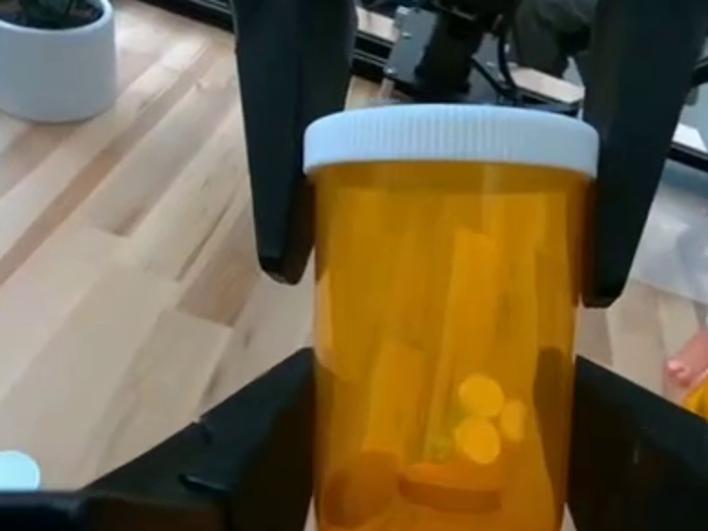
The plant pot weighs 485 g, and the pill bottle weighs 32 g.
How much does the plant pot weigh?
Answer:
The plant pot weighs 485 g.
how far between the round white cap at 451,137 and point 396,44
No need to be exact.
Answer:
65 centimetres
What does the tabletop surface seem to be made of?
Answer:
Light wood or a wood-look laminate
distance from camera to the round white cap at 451,137? No need to be exact.
Answer:
8 centimetres
Next, the distance between point 124,458 and point 424,179. No need to be exact.
Answer:
29 centimetres
between point 123,340 and point 396,44 which is further from camera
Answer:
point 396,44
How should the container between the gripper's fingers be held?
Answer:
Grip it firmly enough that it doesn't slip, but don't squeeze so hard that its thin sides bend.
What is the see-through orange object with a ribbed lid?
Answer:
It is a pill bottle.
